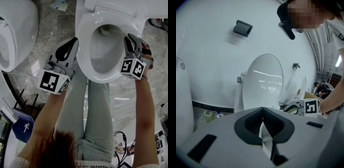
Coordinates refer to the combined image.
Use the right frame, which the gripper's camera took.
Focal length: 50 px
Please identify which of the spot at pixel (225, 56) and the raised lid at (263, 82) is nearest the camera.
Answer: The raised lid at (263, 82)
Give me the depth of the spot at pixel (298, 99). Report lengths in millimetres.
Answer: About 836mm
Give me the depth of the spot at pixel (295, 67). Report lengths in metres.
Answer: About 0.843m
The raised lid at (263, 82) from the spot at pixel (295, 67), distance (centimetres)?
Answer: About 91.0cm
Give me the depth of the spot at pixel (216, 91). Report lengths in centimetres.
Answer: About 46.8cm
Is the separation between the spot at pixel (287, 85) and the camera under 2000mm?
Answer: Yes
